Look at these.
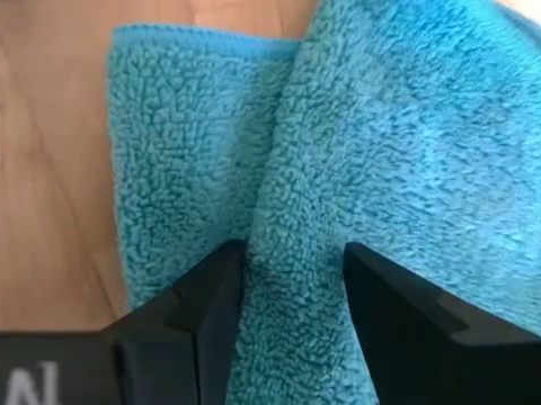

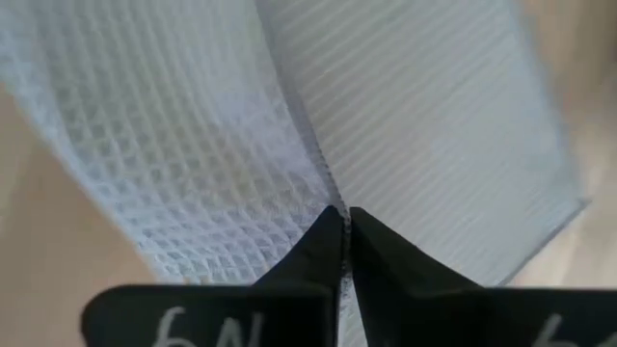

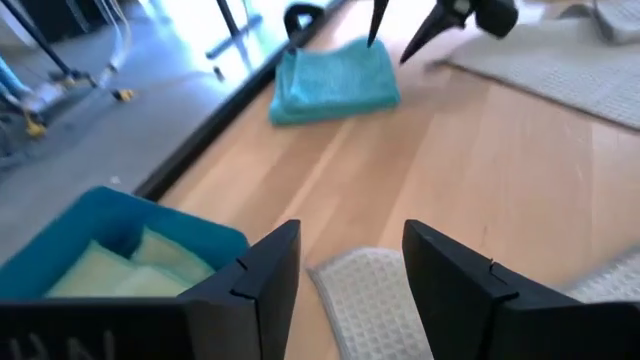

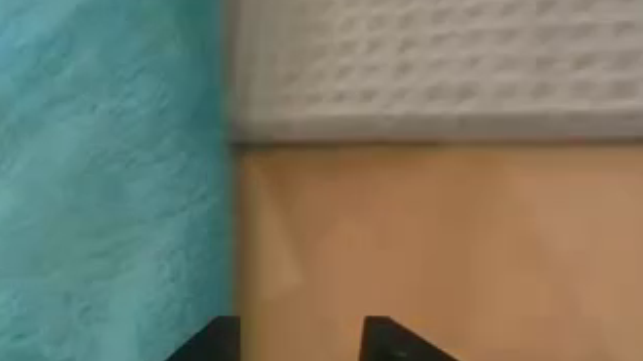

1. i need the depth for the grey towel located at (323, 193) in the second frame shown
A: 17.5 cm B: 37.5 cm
A
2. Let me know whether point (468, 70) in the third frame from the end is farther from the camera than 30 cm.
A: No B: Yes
A
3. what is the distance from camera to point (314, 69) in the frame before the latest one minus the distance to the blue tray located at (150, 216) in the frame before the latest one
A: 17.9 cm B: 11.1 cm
A
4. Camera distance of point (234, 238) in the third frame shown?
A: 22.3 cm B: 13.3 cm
A
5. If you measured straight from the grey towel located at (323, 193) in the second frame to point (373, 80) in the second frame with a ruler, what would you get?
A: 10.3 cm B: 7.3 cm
B
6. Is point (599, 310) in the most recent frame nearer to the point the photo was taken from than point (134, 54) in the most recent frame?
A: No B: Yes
B
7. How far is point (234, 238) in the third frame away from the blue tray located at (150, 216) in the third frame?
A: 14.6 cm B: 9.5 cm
B
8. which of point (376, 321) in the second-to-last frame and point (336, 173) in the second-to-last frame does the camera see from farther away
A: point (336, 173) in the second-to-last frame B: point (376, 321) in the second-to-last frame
A
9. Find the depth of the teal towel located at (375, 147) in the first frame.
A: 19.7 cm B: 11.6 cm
B
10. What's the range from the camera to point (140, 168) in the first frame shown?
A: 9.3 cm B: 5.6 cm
A
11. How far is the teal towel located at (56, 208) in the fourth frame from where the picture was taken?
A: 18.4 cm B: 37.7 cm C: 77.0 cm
A
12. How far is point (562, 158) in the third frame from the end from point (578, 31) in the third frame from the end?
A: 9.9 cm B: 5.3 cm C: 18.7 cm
A
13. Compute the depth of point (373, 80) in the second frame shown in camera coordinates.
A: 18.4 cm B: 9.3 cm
A
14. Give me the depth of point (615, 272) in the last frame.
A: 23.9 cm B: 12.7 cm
B
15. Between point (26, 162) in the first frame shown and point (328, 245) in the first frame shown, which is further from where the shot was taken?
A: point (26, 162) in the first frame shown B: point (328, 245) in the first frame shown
B
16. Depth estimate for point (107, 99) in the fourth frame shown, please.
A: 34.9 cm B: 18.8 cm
B
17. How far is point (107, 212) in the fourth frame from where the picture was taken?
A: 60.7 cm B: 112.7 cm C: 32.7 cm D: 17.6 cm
D
